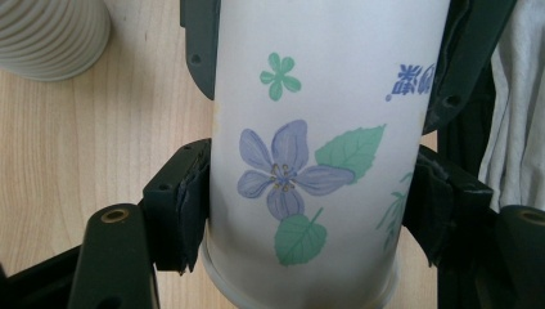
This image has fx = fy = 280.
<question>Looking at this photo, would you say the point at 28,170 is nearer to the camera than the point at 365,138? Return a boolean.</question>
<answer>false</answer>
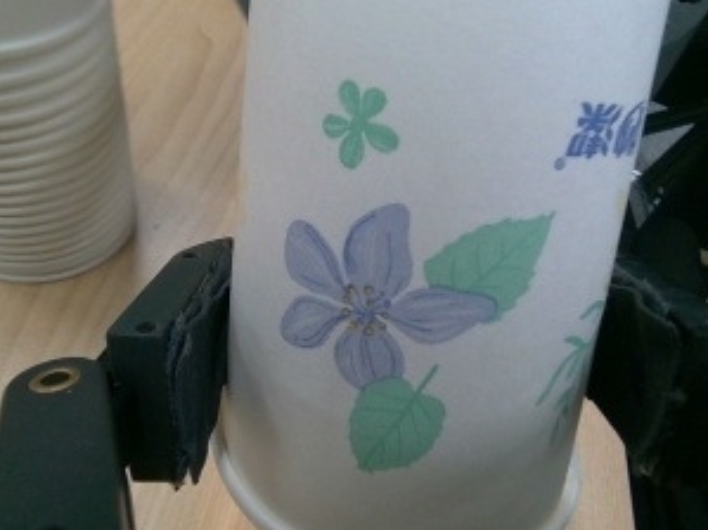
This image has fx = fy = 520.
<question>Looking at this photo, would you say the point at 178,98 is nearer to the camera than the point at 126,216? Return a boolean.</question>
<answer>false</answer>
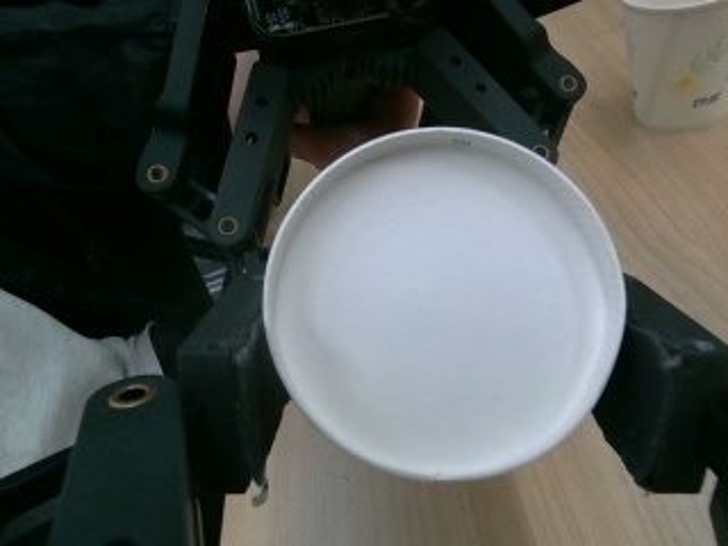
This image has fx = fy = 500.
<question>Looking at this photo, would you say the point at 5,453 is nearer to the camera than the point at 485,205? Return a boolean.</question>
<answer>false</answer>
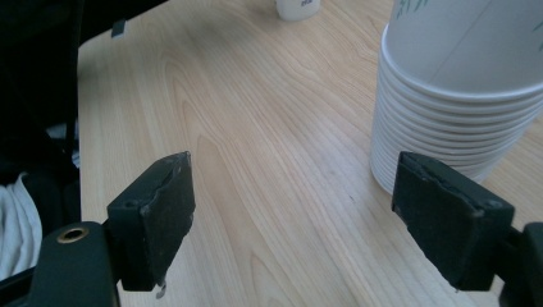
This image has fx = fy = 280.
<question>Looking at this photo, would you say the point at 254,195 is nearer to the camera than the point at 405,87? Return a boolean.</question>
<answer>false</answer>
